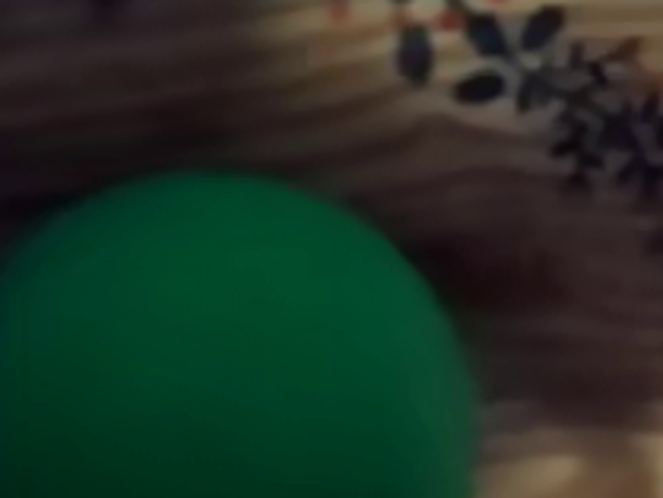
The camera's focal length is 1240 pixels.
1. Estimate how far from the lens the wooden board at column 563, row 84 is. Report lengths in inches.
6.6
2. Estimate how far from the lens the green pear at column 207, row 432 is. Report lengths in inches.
4.9
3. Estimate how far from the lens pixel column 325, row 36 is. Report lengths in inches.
6.3
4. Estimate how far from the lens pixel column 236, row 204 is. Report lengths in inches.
5.2
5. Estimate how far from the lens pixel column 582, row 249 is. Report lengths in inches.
7.0
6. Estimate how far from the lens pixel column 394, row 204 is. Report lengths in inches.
6.7
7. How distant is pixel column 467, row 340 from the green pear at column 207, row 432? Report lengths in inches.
2.5
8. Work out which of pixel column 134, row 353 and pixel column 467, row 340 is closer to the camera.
pixel column 134, row 353
